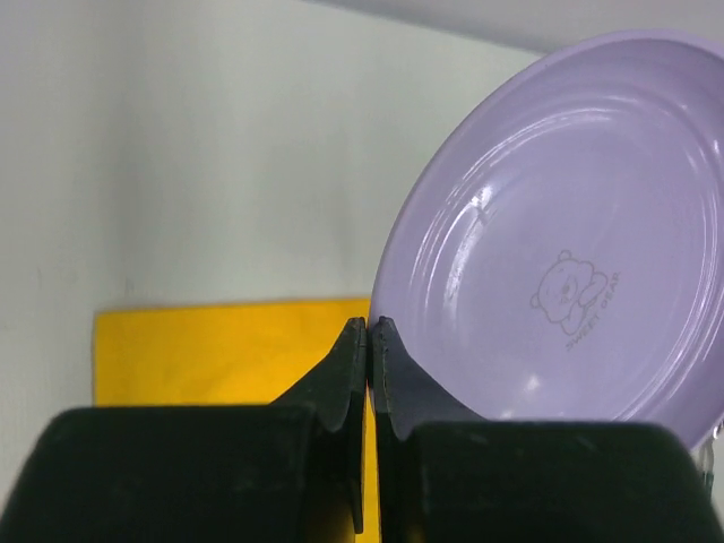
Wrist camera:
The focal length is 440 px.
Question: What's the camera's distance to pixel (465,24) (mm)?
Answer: 457 mm

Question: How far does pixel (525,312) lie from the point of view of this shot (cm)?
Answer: 18 cm

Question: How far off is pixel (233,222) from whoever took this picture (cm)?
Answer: 36 cm

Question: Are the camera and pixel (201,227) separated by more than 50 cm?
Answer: No

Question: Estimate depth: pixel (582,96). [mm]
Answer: 151 mm

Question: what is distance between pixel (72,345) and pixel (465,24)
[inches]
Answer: 18 in

